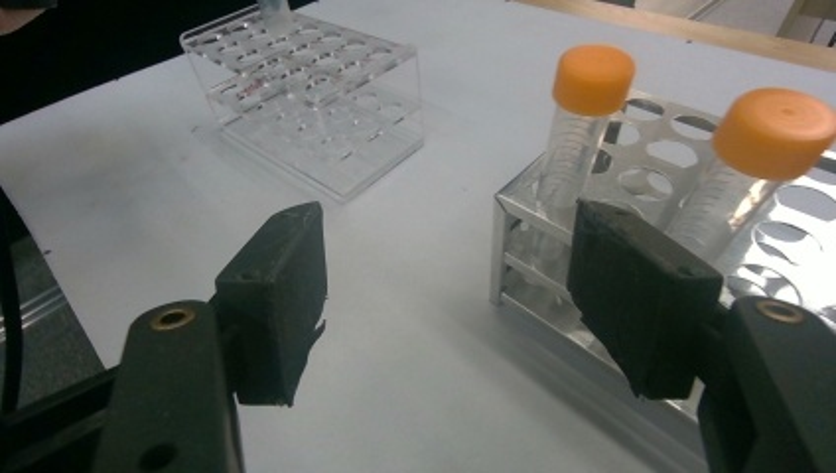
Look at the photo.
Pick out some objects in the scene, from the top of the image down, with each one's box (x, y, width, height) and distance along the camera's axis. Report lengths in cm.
clear plastic tube rack: [181, 6, 243, 195]; 26.8 cm
orange-capped plastic tube: [552, 45, 83, 71]; 11.5 cm
orange-capped plastic tube: [714, 89, 122, 92]; 9.2 cm
metal test tube rack: [489, 91, 347, 329]; 16.0 cm

